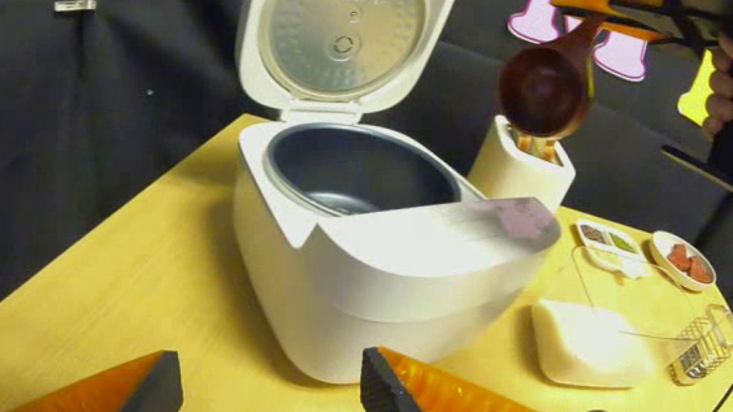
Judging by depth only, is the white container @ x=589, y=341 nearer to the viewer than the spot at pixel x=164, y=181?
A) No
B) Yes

B)

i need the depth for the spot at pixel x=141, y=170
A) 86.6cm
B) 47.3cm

A)

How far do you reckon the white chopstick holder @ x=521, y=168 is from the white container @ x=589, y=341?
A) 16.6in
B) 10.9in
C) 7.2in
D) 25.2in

B)

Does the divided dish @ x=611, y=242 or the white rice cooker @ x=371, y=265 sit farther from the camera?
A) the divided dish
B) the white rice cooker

A)

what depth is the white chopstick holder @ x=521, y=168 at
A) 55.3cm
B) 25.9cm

A)

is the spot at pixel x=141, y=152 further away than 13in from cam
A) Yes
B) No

A)

